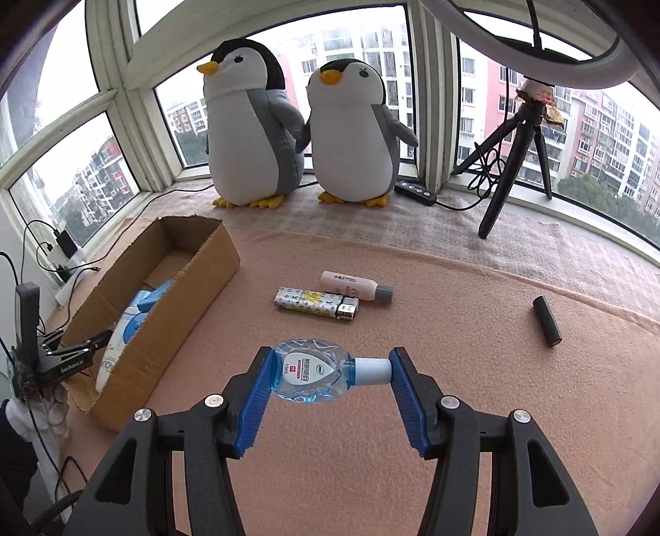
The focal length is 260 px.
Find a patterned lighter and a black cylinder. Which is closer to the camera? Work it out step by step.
Patterned lighter: pixel (315, 303), depth ≈ 23.9 cm
Black cylinder: pixel (546, 315), depth ≈ 18.2 cm
Comparison: 18.2 < 23.9
Closer to the camera: black cylinder
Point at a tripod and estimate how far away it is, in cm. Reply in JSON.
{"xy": [515, 150], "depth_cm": 21.1}
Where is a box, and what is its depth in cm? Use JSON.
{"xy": [193, 284], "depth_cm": 23.3}
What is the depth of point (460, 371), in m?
0.184
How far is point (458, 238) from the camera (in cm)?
28.9
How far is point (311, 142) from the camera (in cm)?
32.1
